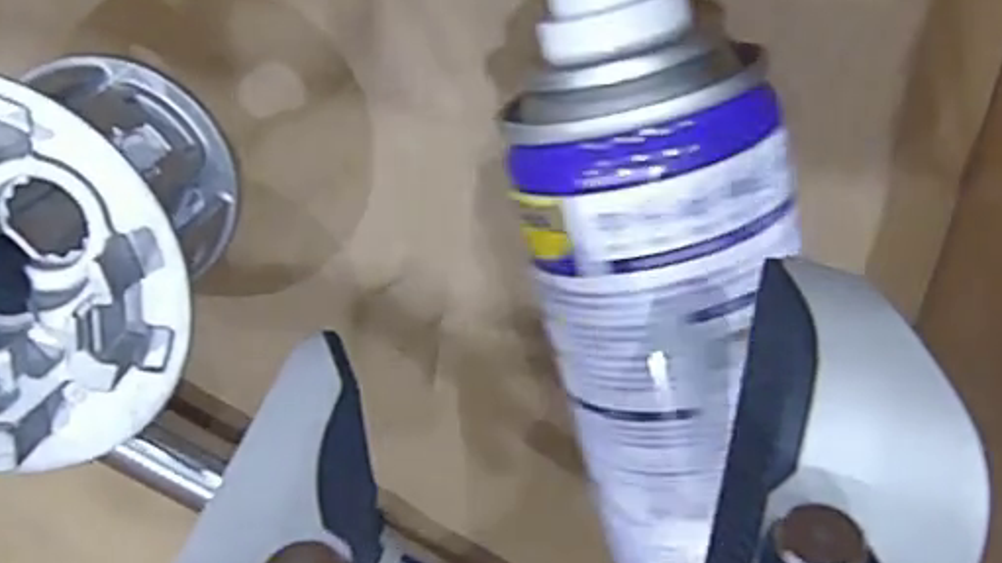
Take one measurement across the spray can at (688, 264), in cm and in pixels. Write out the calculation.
Actual span ≈ 4.4 cm
Endpoints: (538, 301), (801, 238)
Span in pixels = √((801 − 538)² + (301 − 238)²) = 270 px
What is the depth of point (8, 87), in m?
0.117
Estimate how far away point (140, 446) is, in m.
0.188
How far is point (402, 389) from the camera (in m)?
0.194
